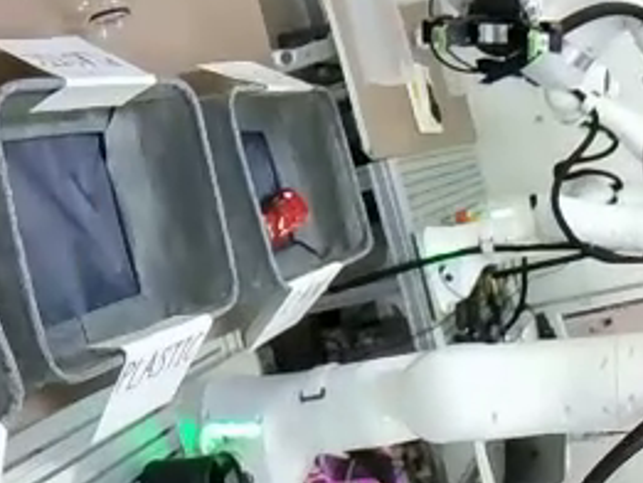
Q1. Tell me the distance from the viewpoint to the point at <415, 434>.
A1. 102.6 cm or so.

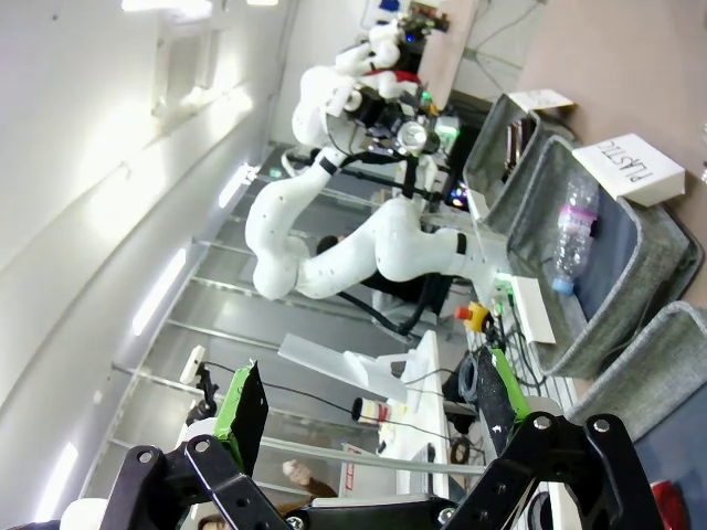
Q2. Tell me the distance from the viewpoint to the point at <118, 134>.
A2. 232.9 cm or so.

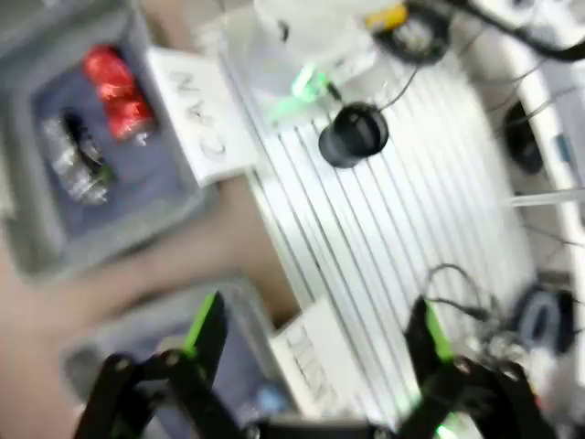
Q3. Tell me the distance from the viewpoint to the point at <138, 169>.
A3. 33.8 cm or so.

